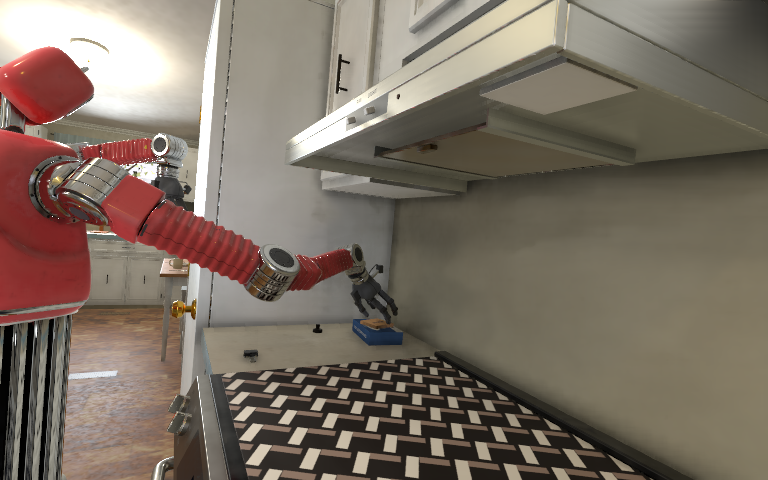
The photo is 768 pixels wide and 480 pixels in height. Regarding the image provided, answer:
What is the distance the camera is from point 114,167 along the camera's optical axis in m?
0.74

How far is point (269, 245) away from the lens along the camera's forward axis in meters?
0.89

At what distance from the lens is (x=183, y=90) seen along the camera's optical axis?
429.7 cm

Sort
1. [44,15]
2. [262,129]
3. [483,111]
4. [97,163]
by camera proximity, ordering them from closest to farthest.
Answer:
[483,111]
[97,163]
[262,129]
[44,15]

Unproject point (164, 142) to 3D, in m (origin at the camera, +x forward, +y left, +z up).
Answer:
(1.135, 0.620, 0.275)

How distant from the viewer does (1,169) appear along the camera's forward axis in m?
0.68

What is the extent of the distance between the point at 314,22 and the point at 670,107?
119.4 cm

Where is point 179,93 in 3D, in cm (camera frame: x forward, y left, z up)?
(436.6, 222.2, 159.2)

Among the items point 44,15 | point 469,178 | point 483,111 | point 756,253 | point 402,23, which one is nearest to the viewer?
point 483,111

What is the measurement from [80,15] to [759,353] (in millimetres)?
4288

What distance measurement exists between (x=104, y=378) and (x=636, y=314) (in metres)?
3.46

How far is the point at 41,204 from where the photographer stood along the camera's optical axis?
28.90 inches

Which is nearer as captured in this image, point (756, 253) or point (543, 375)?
point (756, 253)

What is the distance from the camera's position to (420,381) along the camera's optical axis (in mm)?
921

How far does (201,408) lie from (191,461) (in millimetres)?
113

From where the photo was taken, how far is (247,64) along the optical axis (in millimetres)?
1245

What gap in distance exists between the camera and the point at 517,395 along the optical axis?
0.86 m

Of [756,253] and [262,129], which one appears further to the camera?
[262,129]

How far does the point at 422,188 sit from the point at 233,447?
2.481 feet

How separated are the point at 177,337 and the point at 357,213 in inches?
136.00

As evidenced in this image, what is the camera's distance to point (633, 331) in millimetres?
710

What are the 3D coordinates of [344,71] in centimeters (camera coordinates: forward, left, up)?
(121.9, 12.0, 51.1)

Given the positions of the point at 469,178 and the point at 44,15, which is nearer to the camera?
the point at 469,178
